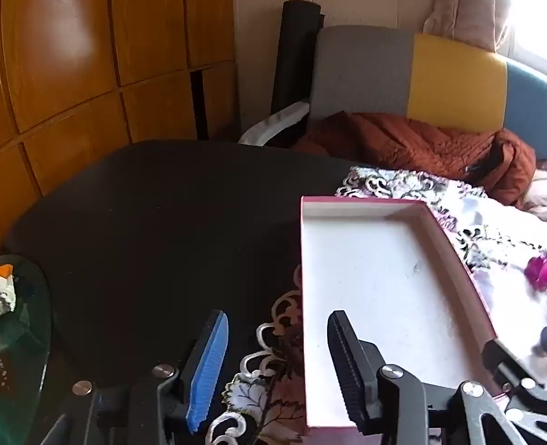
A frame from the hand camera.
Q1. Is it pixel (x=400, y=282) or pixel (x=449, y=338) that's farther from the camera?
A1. pixel (x=400, y=282)

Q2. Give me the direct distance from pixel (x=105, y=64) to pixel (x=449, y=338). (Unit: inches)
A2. 41.9 inches

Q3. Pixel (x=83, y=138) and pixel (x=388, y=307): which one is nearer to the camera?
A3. pixel (x=388, y=307)

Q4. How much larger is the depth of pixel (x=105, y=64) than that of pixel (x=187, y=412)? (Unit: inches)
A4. 24.7 inches

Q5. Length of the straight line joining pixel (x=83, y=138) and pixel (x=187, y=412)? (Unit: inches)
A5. 36.2 inches

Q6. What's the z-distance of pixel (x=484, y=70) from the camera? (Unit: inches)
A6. 27.8 inches

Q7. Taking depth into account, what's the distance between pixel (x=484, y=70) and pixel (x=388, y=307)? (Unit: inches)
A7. 40.2 inches

